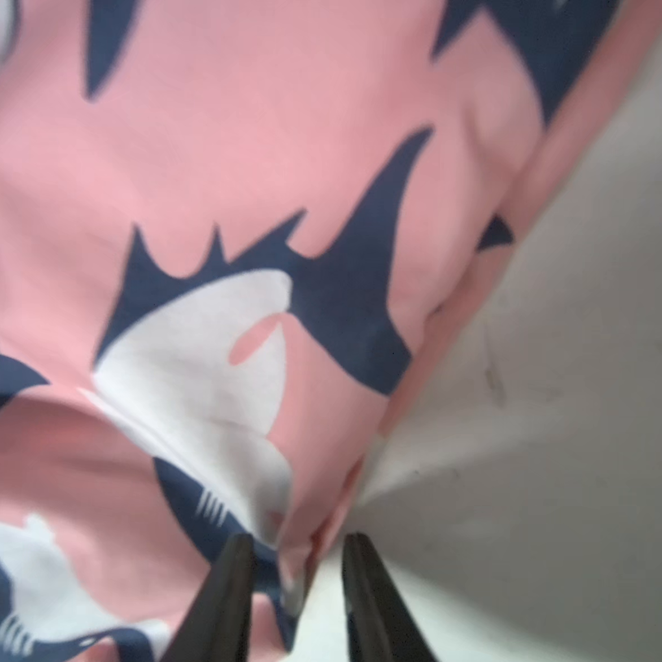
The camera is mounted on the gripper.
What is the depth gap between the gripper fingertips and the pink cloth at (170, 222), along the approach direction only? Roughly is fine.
around 3 centimetres
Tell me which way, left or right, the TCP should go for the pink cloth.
left
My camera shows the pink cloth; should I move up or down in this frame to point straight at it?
up
